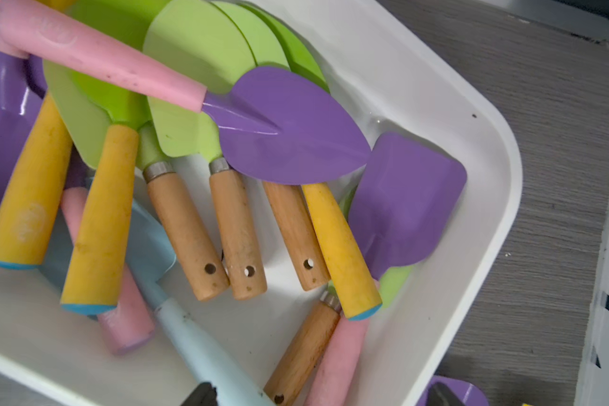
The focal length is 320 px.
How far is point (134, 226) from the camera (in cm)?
21.1
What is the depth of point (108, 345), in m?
0.18
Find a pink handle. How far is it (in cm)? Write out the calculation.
Position in the image: (33, 27)
Endpoints: (91, 75), (109, 36)
Apparent size = sqrt((109 - 91)**2 + (75 - 36)**2) = 43 px
Actual size ~ 2.3 cm
Depth = focal length * actual size / apparent size = 320 * 2.3 / 43 = 17.1 cm
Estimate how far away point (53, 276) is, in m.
0.20
